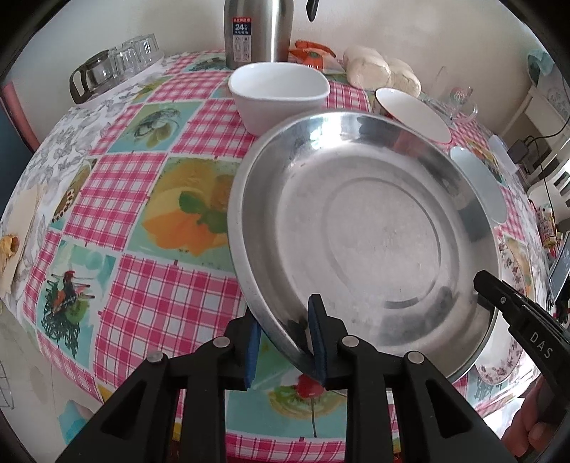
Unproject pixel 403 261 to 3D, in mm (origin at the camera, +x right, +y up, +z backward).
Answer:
(92, -13, -151)

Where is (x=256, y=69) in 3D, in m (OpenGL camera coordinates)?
(-0.035, 0.220, -0.208)

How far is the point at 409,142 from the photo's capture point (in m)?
0.174

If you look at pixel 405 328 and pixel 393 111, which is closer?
pixel 405 328

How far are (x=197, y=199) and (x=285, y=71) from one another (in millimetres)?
199

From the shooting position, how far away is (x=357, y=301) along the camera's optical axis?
0.136 meters

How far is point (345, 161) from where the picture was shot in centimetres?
18.0

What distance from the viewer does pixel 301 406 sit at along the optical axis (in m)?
0.128

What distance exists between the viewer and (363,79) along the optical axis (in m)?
0.285

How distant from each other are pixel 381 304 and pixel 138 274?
195 mm

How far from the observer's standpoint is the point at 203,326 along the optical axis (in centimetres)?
14.8

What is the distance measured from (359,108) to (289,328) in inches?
12.94

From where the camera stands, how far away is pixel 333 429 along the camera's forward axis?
0.120 m

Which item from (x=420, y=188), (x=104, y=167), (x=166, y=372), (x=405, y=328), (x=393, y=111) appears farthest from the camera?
(x=393, y=111)

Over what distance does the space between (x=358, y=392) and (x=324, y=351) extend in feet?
0.079

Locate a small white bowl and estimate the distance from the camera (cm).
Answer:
(278,93), 24.2 cm

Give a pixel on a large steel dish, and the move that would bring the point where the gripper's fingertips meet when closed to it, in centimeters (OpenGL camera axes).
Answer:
(374, 221), offset (7.1, 5.3, -3.1)

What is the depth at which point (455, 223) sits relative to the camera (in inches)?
6.55

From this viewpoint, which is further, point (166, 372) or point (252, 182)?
point (252, 182)
